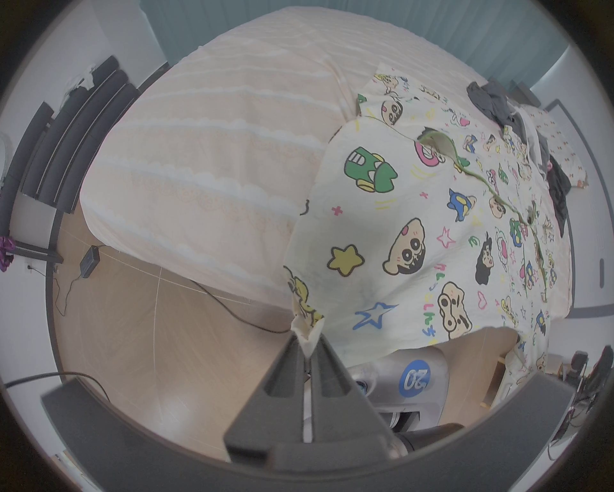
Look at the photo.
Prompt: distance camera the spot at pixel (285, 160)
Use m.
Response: about 0.151 meters

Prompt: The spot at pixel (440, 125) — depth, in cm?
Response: about 16.9 centimeters

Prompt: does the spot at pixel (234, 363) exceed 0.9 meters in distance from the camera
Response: no

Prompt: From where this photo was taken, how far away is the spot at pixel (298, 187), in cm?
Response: about 14.7 centimeters

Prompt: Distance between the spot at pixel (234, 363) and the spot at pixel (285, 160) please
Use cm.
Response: about 66.1 centimeters

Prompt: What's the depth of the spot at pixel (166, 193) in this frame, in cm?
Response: about 14.1 centimeters

